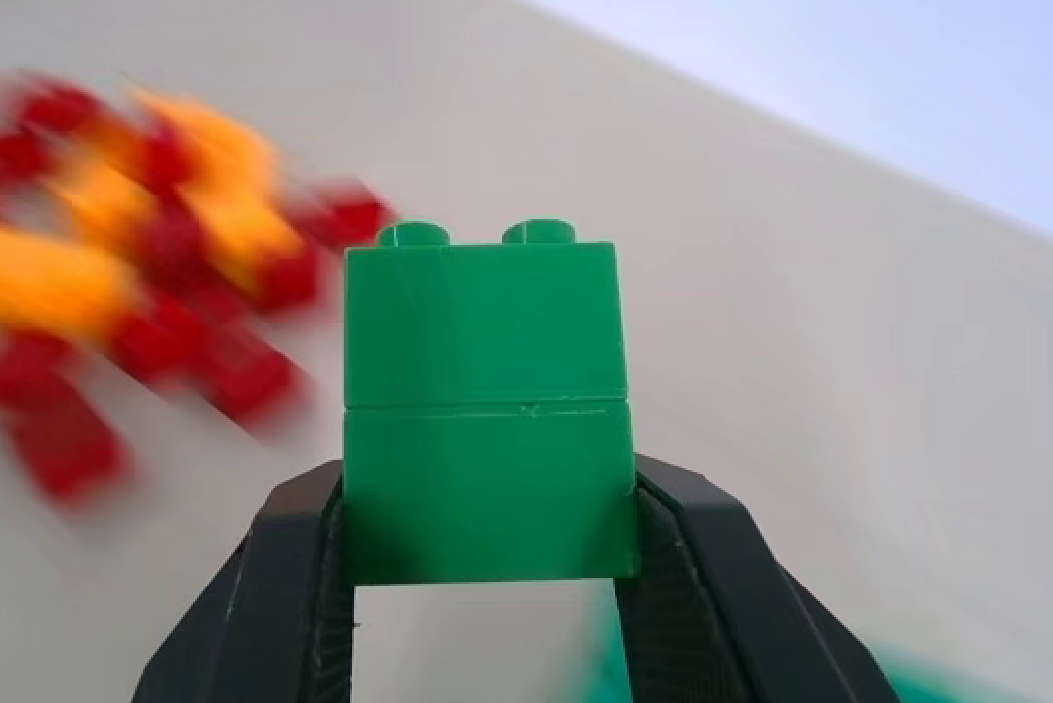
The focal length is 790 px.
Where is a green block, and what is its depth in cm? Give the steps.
Location: (486, 417)
Edges: (345, 497), (631, 488)
Size in pixels = √((631 − 345)² + (497 − 488)²) = 286 px
True size ≈ 3.2 cm
Depth = focal length × true size / size in pixels = 790 × 3.2 / 286 = 8.8 cm
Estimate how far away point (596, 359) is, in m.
0.09
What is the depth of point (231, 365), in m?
0.32
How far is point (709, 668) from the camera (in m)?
0.06
